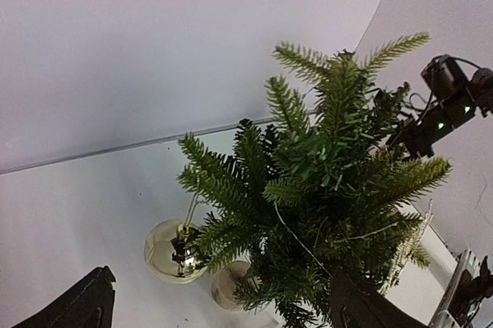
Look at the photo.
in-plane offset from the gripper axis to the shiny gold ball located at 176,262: left by 3.8 cm and down by 8.7 cm
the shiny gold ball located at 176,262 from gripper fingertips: 12.6 cm
